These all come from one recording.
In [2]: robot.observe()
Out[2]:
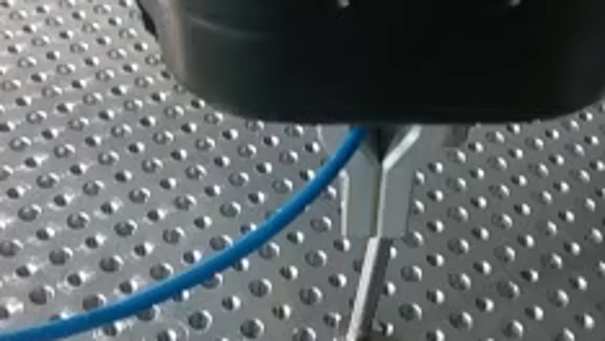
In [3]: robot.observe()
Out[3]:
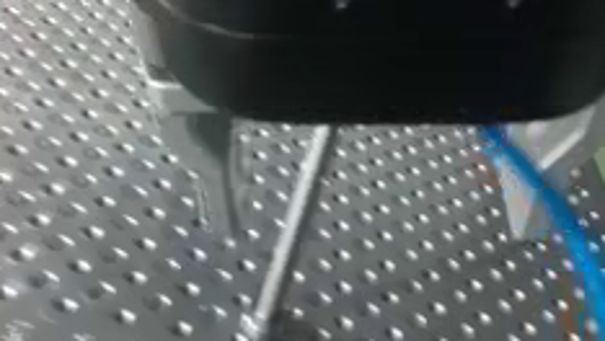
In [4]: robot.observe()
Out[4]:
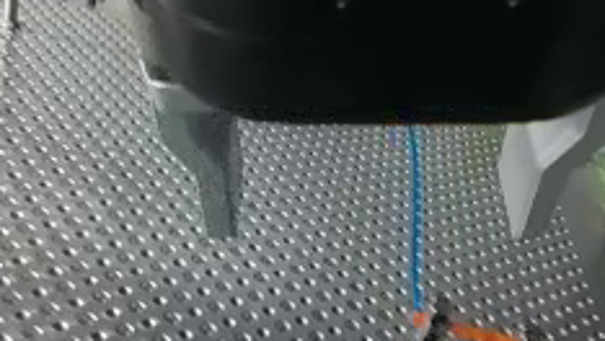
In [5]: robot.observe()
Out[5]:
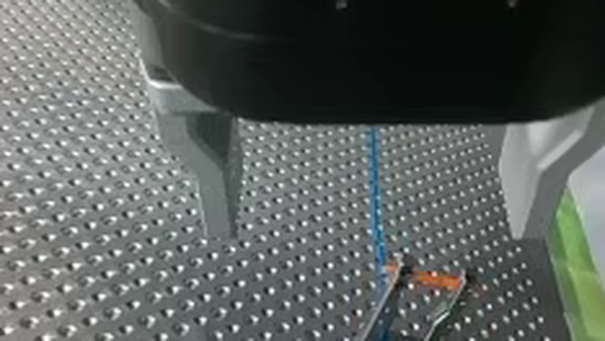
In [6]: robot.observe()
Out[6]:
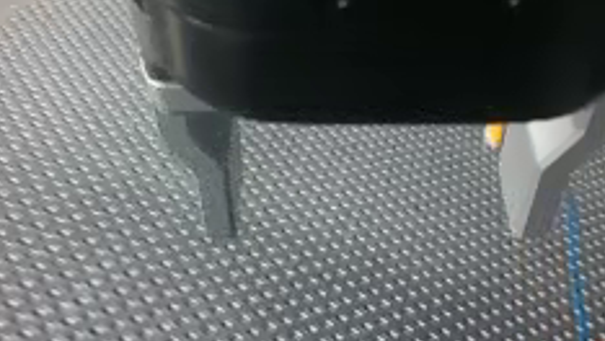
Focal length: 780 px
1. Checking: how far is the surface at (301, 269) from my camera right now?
0.624 m
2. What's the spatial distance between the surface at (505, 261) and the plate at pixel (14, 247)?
0.407 m
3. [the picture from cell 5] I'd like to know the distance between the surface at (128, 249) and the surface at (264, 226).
0.102 m
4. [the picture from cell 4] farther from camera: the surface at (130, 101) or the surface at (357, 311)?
the surface at (130, 101)
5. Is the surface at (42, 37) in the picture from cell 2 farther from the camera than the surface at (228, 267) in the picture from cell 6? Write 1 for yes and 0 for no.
0
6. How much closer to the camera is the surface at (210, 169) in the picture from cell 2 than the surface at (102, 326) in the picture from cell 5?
0.082 m
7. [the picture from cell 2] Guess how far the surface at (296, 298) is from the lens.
0.307 m
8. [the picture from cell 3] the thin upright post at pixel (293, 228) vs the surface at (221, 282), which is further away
the surface at (221, 282)
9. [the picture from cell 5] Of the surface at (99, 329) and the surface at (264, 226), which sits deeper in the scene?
the surface at (264, 226)
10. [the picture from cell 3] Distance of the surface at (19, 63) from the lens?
0.383 m
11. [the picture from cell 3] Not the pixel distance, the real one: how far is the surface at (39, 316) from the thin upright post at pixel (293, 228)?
0.089 m
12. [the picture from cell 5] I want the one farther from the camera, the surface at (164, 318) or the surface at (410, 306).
the surface at (410, 306)
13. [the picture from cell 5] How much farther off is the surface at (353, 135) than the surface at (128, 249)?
0.199 m
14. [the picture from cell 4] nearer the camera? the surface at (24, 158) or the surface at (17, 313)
the surface at (17, 313)
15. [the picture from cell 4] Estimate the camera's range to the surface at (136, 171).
0.550 m
